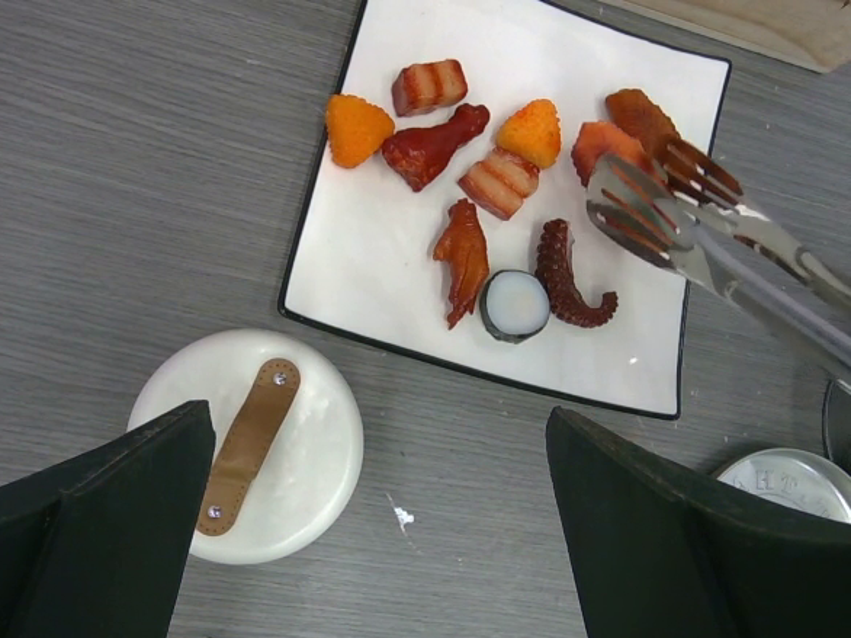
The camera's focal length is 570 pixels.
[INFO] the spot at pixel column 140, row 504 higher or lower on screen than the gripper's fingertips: lower
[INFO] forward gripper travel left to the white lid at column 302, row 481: 35 millimetres
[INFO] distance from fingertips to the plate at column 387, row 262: 147 millimetres
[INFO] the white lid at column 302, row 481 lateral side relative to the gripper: left
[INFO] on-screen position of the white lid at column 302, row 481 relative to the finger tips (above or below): below
